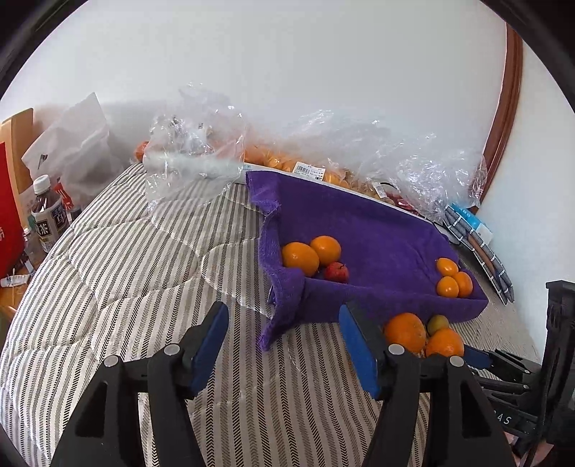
Question: Give me the depth of the point at (244,214). Report lengths in metres. Roughly is fine. Just the number.
Answer: 0.27

Question: What depth does the camera see the point at (163,252) at? Report lengths in metres. Roughly is fine. Just the number.
Answer: 0.19

Question: how far between the point at (200,360) and the point at (391,379)
Report lengths in metres. Roughly is fine. Just the number.
Answer: 0.07

Question: Is the point at (391,379) nearer the camera than the point at (203,165) is?
Answer: Yes.

Question: The point at (267,228) — depth? Report lengths in metres. Roughly is fine. Just the number.
Answer: 0.19

Question: In three-dimensional space, how far apart are the point at (256,230) and the point at (203,165)? Report lengths in metres. Roughly is fine. Just the number.
Answer: 0.11

Question: Checking: how far is the point at (256,230) from my camera right now? Report lengths in metres. Roughly is fine. Just the number.
Answer: 0.25

Question: how far is the point at (267,228) from the point at (244,214) in real life
Report lengths in metres. Roughly is fine. Just the number.
Answer: 0.09

